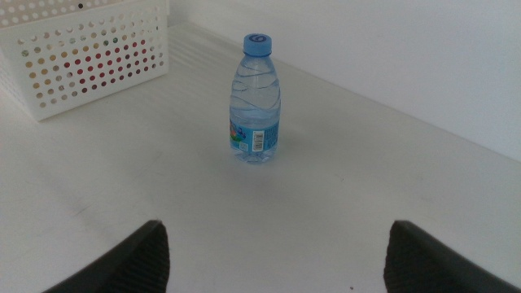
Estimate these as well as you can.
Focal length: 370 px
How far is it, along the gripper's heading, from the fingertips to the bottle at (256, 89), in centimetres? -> 31.5cm
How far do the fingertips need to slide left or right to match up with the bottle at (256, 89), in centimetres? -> 1.3cm to the left
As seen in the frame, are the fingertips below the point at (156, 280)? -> no
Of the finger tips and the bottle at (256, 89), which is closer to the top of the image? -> the bottle at (256, 89)
